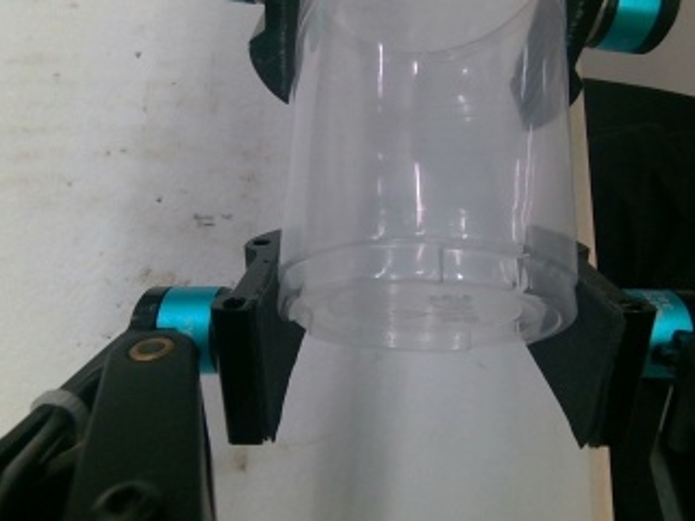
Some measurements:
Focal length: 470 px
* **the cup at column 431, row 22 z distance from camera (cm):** 7.7
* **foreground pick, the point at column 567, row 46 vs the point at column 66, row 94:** point at column 567, row 46
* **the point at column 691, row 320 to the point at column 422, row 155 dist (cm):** 5.2
